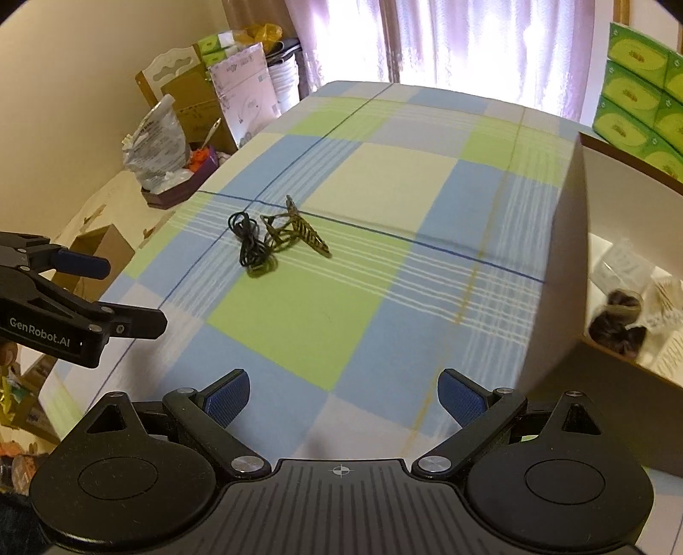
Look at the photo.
- What is the depth value of the surface at [473, 212]?
- 316 millimetres
- Camera-to-surface at [143, 111] range?
- 1144 millimetres
- Of the two, the surface at [503, 204] and the surface at [410, 46], which is closest to the camera?
- The surface at [503, 204]
